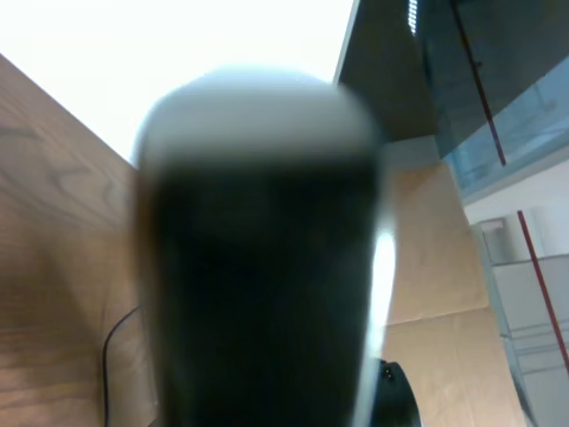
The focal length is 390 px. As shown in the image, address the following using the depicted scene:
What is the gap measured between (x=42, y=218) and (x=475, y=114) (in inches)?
136.15

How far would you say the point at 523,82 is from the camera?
9.272 ft

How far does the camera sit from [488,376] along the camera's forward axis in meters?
1.009

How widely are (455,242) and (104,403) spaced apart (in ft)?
3.216

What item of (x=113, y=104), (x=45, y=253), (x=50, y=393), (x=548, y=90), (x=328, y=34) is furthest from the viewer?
(x=548, y=90)

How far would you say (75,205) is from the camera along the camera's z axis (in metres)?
0.467

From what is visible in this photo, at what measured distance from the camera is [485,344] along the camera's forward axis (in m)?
1.033

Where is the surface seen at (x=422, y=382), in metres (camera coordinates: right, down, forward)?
(0.355, 0.436, 1.007)

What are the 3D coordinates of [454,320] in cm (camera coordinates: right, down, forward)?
(45.5, 28.8, 105.3)

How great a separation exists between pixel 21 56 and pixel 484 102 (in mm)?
3402

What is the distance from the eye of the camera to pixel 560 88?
2584 mm

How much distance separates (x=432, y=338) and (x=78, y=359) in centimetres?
89.9

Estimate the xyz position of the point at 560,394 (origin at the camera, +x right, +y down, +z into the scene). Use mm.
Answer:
(2210, 1455, 3180)

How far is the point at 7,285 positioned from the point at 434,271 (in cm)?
102.3

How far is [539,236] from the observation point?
3375 millimetres

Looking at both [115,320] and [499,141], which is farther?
[499,141]

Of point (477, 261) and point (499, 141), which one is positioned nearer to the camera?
point (477, 261)

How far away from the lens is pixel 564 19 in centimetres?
253.1

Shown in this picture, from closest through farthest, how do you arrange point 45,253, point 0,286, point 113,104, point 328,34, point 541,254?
point 0,286 < point 45,253 < point 328,34 < point 113,104 < point 541,254

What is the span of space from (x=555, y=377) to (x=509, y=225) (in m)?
1.285

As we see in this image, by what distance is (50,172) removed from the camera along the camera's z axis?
1.379 feet

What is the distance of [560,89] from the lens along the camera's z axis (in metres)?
2.579
